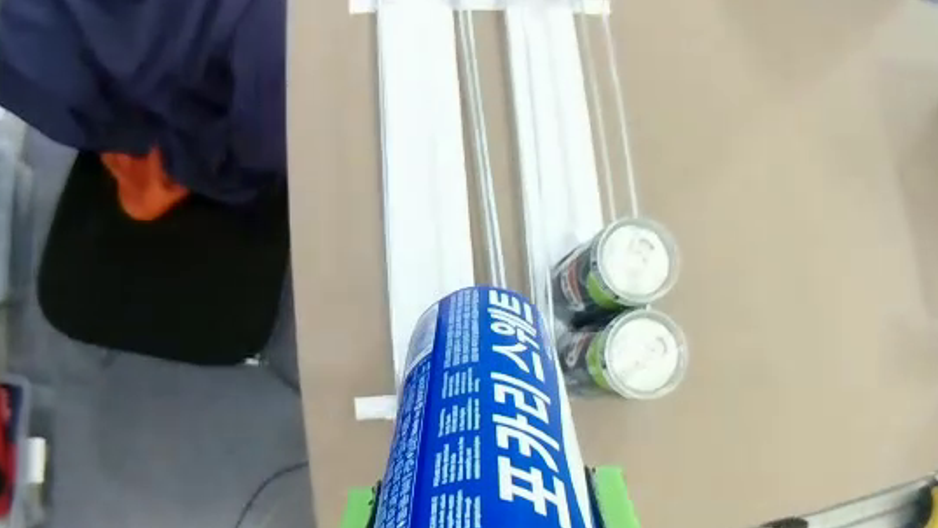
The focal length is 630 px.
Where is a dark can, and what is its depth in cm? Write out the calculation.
Location: (631, 357)
Endpoints: (621, 315), (621, 396)
Apparent span = 396 - 315 = 81 px
True span: about 4.9 cm
Distance = focal length * true span / apparent span = 630 * 4.9 / 81 = 38.1 cm
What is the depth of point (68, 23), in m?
0.713
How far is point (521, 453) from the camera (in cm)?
13.0
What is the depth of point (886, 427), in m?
0.554
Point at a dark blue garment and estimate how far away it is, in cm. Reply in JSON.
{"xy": [135, 37], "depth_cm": 74.5}
